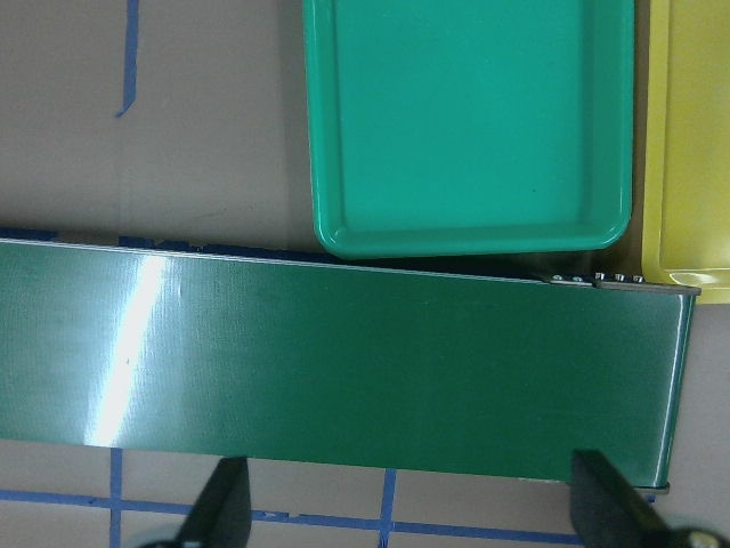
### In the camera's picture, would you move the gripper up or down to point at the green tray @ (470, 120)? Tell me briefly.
The answer is up.

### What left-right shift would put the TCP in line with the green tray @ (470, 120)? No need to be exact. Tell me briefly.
About 7cm right, I think.

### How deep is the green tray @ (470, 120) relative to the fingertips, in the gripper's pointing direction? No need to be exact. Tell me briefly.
Around 29cm to go.

